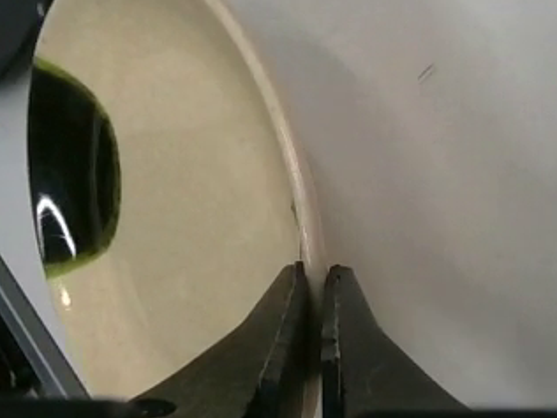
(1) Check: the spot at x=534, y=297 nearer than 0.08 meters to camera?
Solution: no
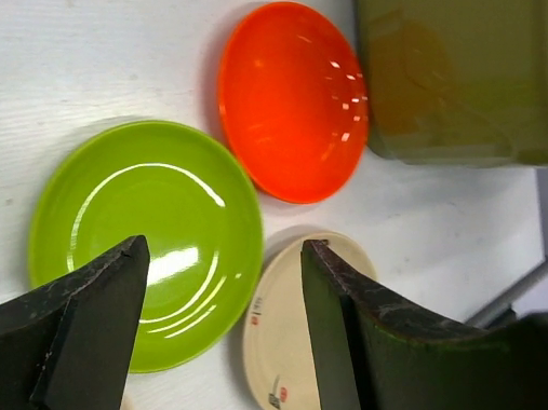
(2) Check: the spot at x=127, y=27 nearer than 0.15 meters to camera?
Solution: no
